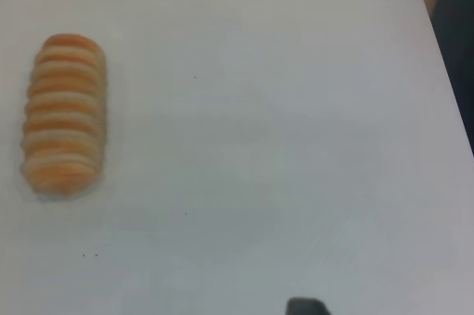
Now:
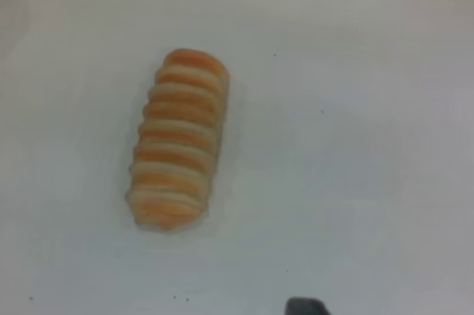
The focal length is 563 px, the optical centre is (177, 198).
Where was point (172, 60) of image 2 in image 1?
[50, 43]
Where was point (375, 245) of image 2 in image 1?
[257, 182]
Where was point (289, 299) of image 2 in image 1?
[189, 239]
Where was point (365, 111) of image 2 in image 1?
[231, 75]
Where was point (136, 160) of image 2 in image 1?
[27, 134]
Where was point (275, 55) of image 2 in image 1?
[145, 38]
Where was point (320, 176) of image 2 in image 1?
[201, 132]
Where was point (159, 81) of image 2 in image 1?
[39, 63]
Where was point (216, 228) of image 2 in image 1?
[114, 189]
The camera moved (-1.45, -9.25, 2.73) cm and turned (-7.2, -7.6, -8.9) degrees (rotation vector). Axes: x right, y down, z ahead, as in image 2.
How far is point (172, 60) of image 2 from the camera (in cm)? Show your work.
Same point in image 1: (50, 43)
Lens distortion: small
Corrected for the turn = (50, 43) rotated by (7.2, 7.6, 8.9) degrees = (154, -45)
Shift in y = -45 − 60 = -105 px
Pixels from centre = -45 − 198 = -243 px
Depth = (focal length × move down − pixels from centre × move ahead) / shift = (563 × (-9.25) − (-243) × 2.73) / (-105) = (-5207.75 − (-663.39)) / (-105) = -4544.36 / (-105) = 43.3 cm
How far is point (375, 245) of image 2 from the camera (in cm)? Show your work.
Same point in image 1: (257, 182)
Lens distortion: small
Corrected for the turn = (257, 182) rotated by (7.2, 7.6, 8.9) degrees = (343, 128)
Shift in y = 128 − 245 = -117 px
Pixels from centre = 128 − 198 = -70 px
Depth = (focal length × move down − pixels from centre × move ahead) / shift = (563 × (-9.25) − (-70) × 2.73) / (-117) = (-5207.75 − (-191.1)) / (-117) = -5016.65 / (-117) = 42.9 cm
